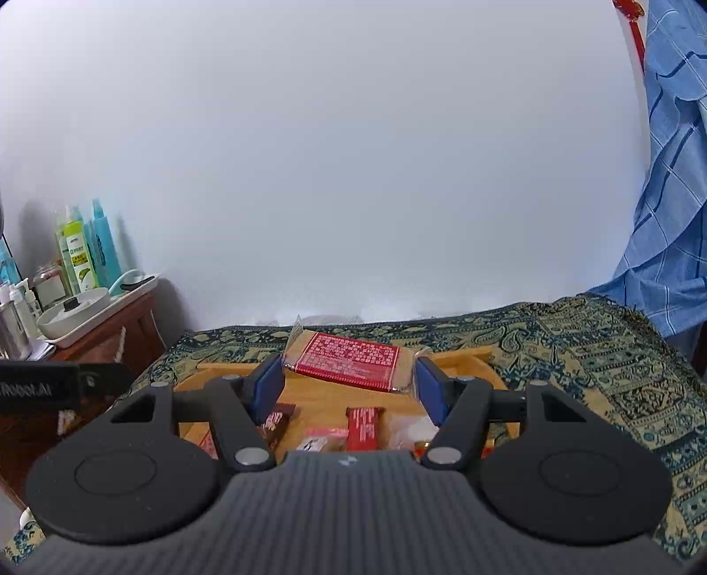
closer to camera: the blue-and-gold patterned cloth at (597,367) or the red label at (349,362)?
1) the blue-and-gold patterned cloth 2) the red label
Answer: 2)
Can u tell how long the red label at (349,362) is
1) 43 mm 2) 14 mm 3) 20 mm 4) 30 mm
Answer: 1)
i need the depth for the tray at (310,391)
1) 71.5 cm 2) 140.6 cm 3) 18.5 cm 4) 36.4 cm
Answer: 4)
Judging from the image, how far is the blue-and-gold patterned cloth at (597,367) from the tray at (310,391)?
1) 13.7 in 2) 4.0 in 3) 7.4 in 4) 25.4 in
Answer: 1)
